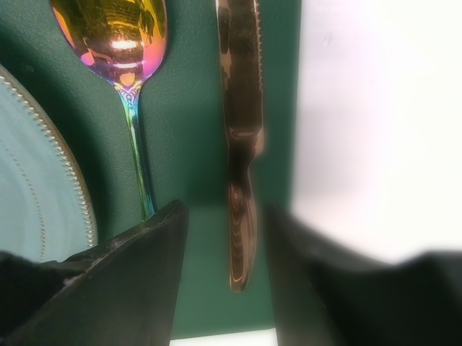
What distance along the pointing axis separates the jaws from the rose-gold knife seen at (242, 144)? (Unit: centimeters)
2.4 centimeters
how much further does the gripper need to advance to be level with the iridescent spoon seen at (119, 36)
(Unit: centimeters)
3.5 centimeters
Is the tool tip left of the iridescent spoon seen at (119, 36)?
no
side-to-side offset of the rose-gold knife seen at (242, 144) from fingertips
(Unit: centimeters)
right 0.9 centimeters
